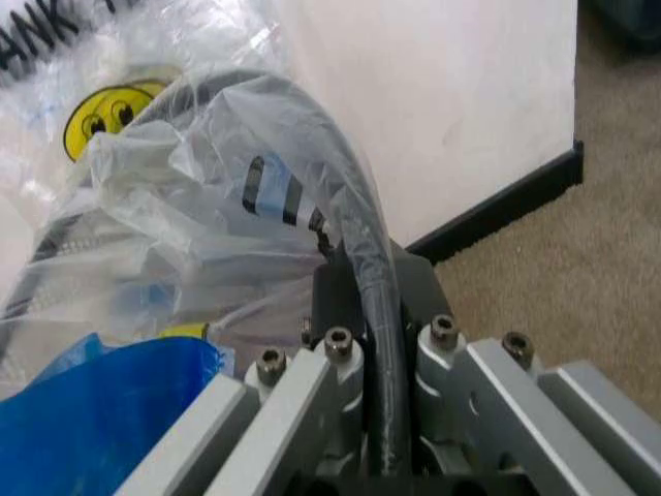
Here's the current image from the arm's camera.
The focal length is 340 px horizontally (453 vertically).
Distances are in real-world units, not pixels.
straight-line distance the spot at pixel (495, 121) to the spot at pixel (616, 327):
9.5 in
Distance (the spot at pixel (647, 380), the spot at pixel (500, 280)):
7.0 in
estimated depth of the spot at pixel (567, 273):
17.9 in
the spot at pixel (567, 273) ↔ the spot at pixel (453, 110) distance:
9.1 in
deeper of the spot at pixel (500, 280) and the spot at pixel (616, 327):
the spot at pixel (500, 280)
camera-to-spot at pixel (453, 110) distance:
17.5 in
